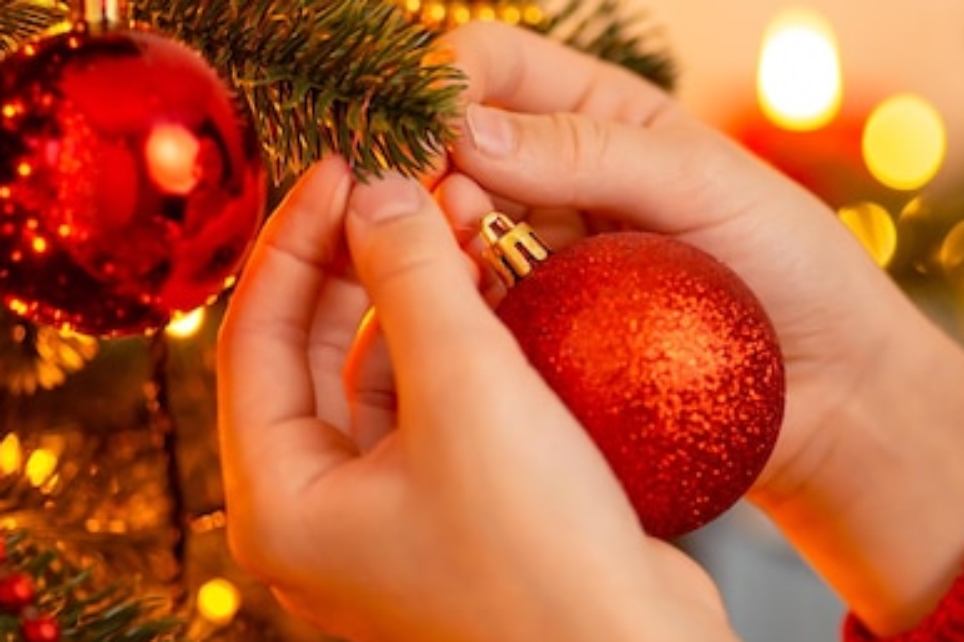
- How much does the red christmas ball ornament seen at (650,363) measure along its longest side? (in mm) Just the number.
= 72
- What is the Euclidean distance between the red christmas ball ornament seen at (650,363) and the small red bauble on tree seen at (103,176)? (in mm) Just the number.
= 112
